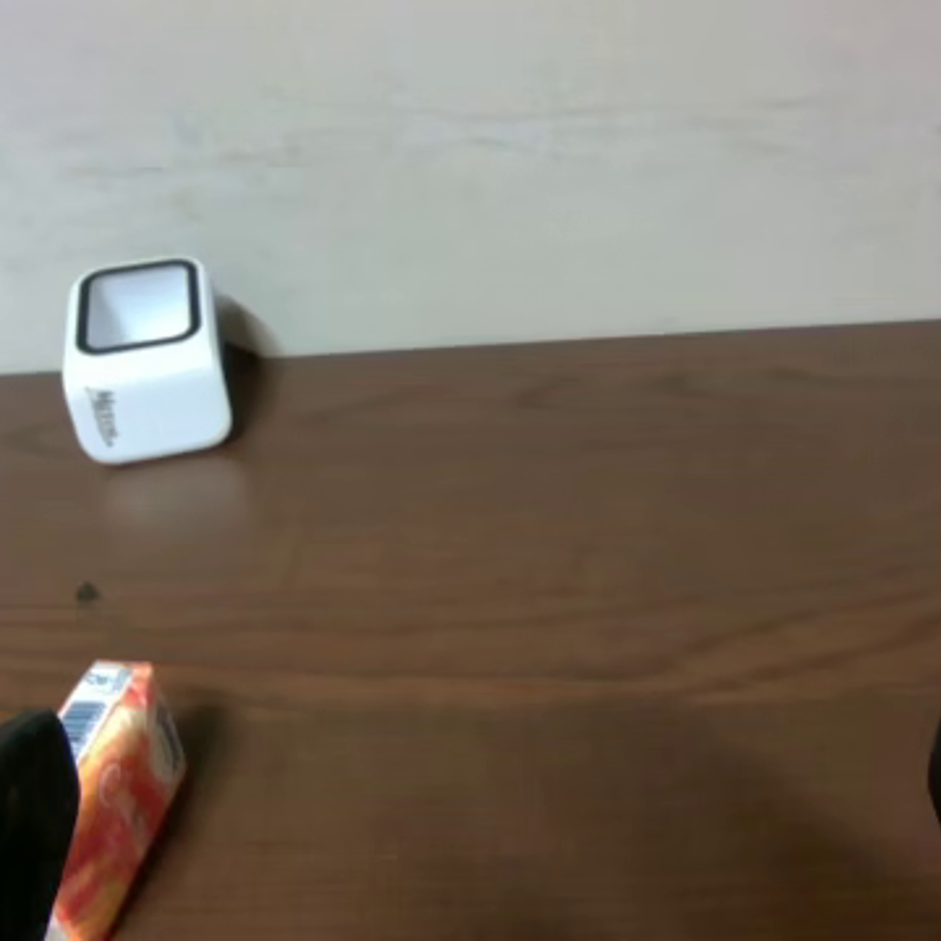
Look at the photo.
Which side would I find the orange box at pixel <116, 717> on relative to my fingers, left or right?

left

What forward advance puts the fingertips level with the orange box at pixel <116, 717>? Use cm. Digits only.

12.9

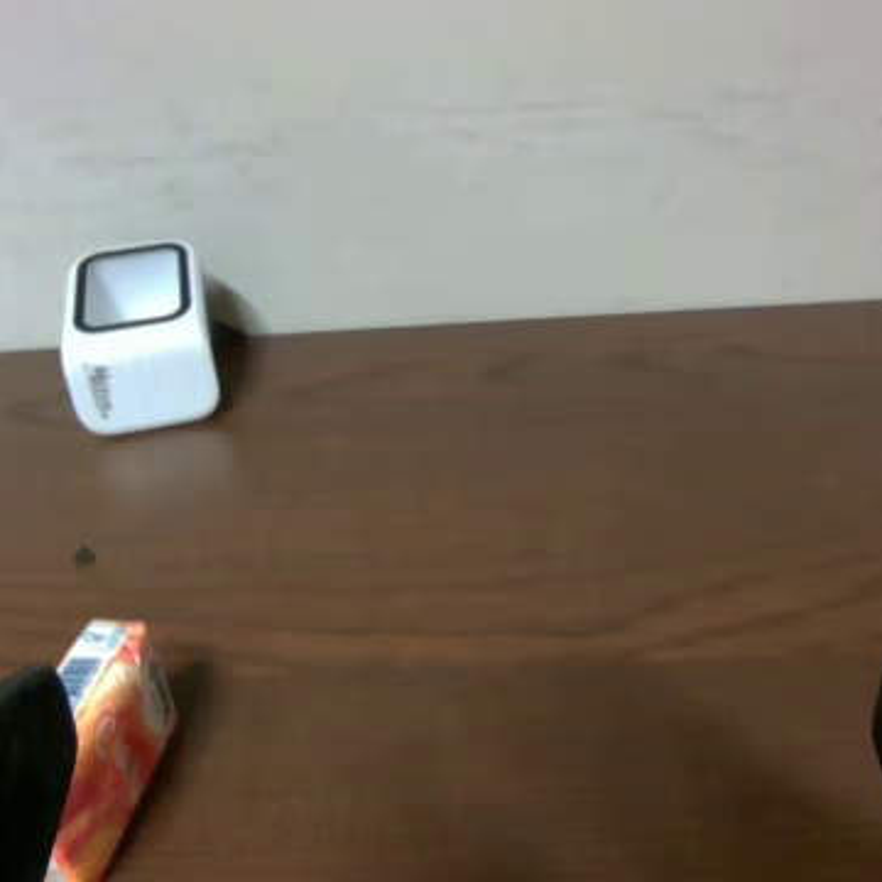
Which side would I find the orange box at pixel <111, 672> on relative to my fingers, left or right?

left

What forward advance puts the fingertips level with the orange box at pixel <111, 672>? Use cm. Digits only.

12.9

